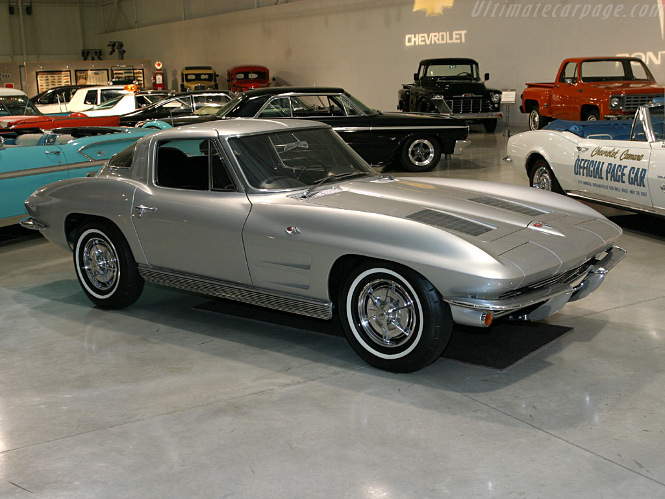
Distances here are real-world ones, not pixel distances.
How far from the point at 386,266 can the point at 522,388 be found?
93 cm

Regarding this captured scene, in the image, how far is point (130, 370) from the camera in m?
4.15

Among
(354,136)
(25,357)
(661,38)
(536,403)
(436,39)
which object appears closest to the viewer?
(536,403)

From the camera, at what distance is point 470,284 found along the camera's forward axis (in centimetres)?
354

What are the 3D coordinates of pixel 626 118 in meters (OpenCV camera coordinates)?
(5.55, -2.47, 13.73)

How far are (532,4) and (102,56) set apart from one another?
25456 mm

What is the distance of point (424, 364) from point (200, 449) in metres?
1.28

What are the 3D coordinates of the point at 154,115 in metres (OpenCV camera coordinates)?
(-3.63, -2.73, 14.81)

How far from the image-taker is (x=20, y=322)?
5062 millimetres

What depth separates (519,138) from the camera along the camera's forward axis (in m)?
8.64

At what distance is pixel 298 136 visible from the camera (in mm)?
4930

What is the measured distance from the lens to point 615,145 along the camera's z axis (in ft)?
23.4

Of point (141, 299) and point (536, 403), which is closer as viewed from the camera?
point (536, 403)

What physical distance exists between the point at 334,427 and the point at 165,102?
12892mm

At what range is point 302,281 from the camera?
4.16 meters

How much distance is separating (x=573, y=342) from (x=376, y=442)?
1746mm

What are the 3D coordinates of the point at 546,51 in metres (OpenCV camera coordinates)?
(5.59, -5.19, 19.00)

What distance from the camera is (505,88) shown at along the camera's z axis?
20.4 m

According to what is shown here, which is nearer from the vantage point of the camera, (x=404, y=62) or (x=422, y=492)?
(x=422, y=492)

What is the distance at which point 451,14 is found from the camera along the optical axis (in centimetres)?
2109

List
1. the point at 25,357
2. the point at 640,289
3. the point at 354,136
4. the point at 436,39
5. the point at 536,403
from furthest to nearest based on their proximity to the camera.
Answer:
the point at 436,39 → the point at 354,136 → the point at 640,289 → the point at 25,357 → the point at 536,403

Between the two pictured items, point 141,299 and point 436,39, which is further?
point 436,39

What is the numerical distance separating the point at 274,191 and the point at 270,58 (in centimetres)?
2519
